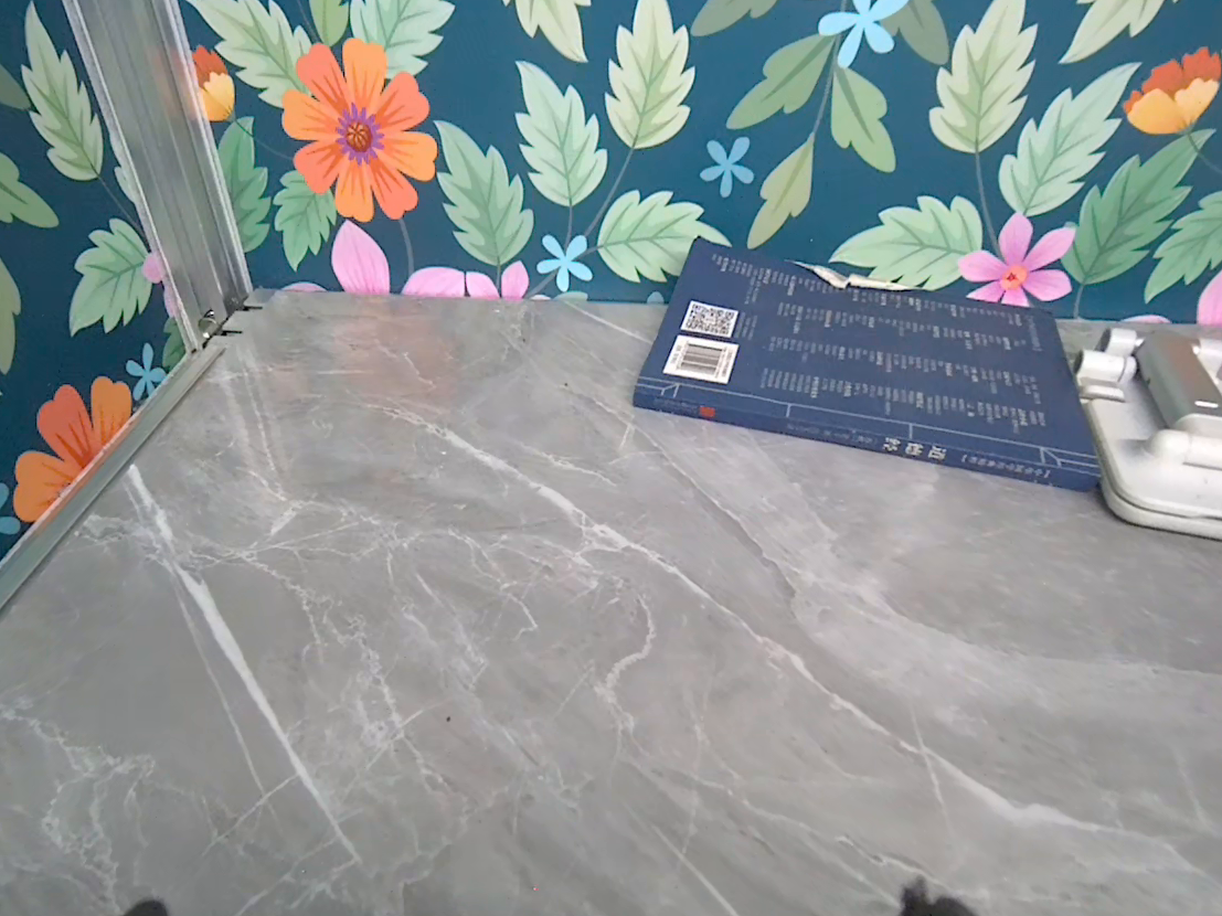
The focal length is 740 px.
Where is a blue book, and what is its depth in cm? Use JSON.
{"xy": [928, 377], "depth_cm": 33.2}
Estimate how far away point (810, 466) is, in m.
0.306
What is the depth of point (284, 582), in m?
0.265
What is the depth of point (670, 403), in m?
0.332
